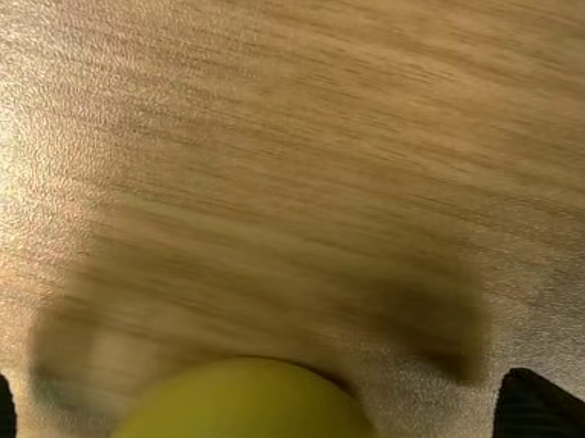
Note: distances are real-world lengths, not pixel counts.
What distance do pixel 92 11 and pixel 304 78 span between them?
3.2 cm

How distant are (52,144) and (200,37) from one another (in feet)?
0.092

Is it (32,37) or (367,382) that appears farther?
(367,382)

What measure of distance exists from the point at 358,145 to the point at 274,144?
1.3cm

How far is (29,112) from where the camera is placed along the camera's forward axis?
0.281ft

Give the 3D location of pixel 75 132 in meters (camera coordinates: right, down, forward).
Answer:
(-0.033, -0.013, 0.087)

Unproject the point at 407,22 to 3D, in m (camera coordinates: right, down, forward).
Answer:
(0.016, -0.028, 0.084)

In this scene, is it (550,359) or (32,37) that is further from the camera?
(550,359)

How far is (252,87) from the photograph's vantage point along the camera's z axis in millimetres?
86

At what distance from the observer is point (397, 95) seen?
87 mm

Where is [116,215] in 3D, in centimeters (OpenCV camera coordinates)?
(-2.8, 0.0, 9.2)

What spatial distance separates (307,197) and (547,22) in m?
0.042

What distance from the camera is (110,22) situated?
0.082 m

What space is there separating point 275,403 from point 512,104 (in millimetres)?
56

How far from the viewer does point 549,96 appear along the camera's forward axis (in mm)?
88

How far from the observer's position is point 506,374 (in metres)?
0.096

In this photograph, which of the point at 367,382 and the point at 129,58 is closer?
the point at 129,58

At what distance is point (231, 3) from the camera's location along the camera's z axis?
82 millimetres

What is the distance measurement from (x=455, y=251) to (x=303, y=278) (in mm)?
25

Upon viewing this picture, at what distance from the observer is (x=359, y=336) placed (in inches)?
3.97

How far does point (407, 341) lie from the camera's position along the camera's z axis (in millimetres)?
102
